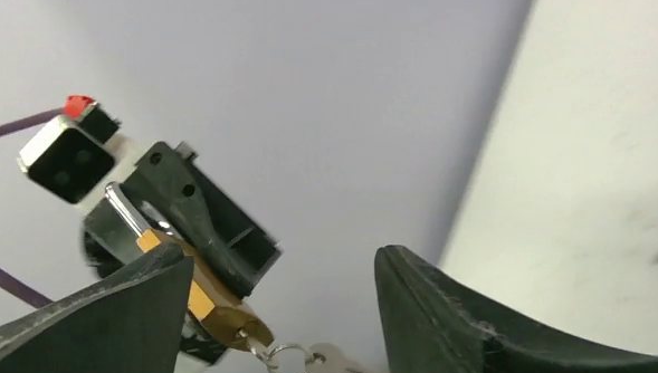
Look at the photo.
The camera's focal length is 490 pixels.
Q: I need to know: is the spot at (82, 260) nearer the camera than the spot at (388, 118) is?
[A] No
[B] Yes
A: [B] Yes
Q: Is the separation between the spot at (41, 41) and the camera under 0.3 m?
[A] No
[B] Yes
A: [A] No
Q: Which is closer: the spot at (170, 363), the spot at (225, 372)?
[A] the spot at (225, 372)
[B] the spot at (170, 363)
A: [B] the spot at (170, 363)
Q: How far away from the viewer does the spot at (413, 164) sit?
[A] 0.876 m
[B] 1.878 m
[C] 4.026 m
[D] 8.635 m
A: [A] 0.876 m
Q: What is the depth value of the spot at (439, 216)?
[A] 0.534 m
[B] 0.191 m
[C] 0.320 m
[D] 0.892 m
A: [D] 0.892 m
